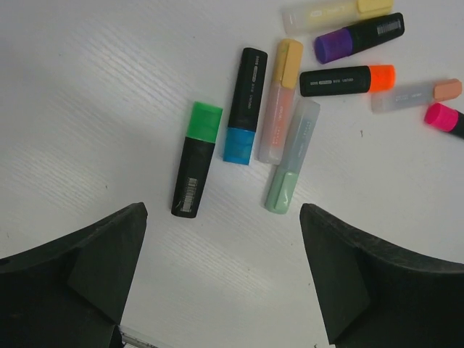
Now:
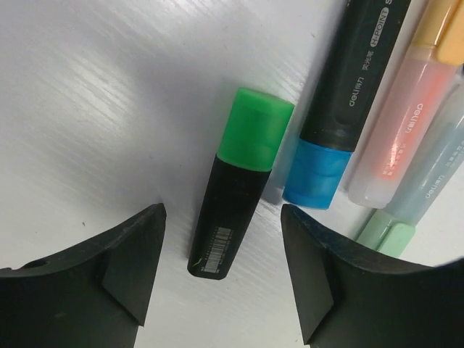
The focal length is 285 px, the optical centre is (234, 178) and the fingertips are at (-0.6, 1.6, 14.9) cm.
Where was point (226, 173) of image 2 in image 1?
[191, 143]
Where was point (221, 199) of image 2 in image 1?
[190, 159]
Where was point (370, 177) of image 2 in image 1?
[268, 147]
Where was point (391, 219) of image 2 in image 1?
[284, 171]
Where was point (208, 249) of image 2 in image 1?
[184, 194]
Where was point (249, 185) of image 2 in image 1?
[204, 149]
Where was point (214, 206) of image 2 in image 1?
[186, 164]
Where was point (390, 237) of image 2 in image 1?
[284, 180]
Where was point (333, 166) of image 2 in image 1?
[247, 139]
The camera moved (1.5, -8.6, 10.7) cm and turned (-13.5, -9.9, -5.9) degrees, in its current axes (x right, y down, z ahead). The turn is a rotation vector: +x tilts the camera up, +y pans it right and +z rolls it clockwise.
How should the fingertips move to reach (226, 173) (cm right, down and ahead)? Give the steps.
In image 1: (191, 143)
Lens distortion: small
Corrected for the turn = (191, 143) rotated by (13.5, 9.9, 5.9) degrees = (247, 70)
Parallax in y = 70 − 173 = -103 px
Pixels from centre = 70 − 178 = -108 px
Depth = (focal length × move down − pixels from centre × move ahead) / parallax = (285 × (-8.6) − (-108) × 10.7) / (-103) = (-2451 − (-1155.6)) / (-103) = -1295.4 / (-103) = 12.6 cm
Right of the camera = (x − centre x) × depth / focal length = (226 − 234) × 12.6 / 285 = -0.4 cm
Down from the camera = (y − centre y) × depth / focal length = (173 − 178) × 12.6 / 285 = -0.2 cm
From the fingertips = (right, down, depth) − fingertips = (-0.4, -0.2, 12.6) − (-0.6, 1.6, 14.9) = (0.2, -1.8, -2.3) cm
Would closing now pinch that exact spot? no
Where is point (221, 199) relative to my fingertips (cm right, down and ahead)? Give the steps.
In image 1: (190, 159)
Lens distortion: small
Corrected for the turn = (190, 159) rotated by (13.5, 9.9, 5.9) degrees = (245, 88)
Parallax in y = 88 − 199 = -111 px
Pixels from centre = 88 − 178 = -90 px
Depth = (focal length × move down − pixels from centre × move ahead) / parallax = (285 × (-8.6) − (-90) × 10.7) / (-111) = (-2451 − (-963)) / (-111) = -1488 / (-111) = 13.4 cm
Right of the camera = (x − centre x) × depth / focal length = (221 − 234) × 13.4 / 285 = -0.6 cm
Down from the camera = (y − centre y) × depth / focal length = (199 − 178) × 13.4 / 285 = 1.0 cm
From the fingertips = (right, down, depth) − fingertips = (-0.6, 1.0, 13.4) − (-0.6, 1.6, 14.9) = (0.0, -0.6, -1.5) cm
Would closing now pinch that exact spot? maybe
